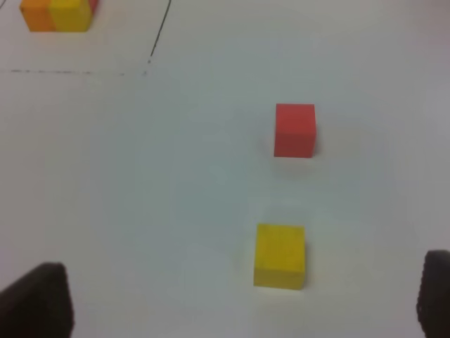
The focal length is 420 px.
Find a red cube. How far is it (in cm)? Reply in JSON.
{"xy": [294, 129], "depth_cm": 42.8}
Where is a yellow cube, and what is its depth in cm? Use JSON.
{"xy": [280, 256], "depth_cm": 34.5}
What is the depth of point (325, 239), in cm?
38.8
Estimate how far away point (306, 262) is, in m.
0.375
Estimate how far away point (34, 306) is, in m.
0.100
